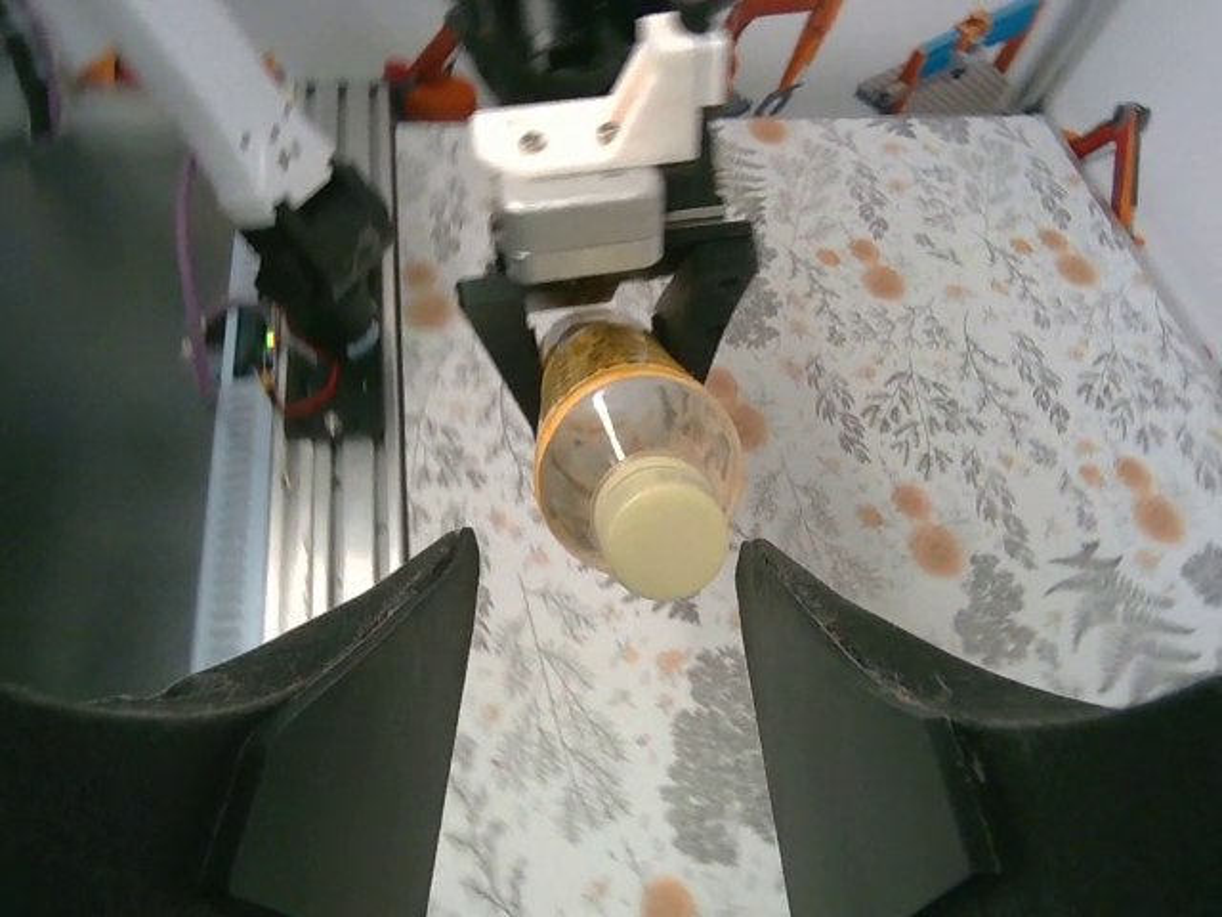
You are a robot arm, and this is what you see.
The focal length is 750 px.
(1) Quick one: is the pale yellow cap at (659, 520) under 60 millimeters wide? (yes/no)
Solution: Yes.
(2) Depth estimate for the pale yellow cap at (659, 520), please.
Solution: 6.7 inches.
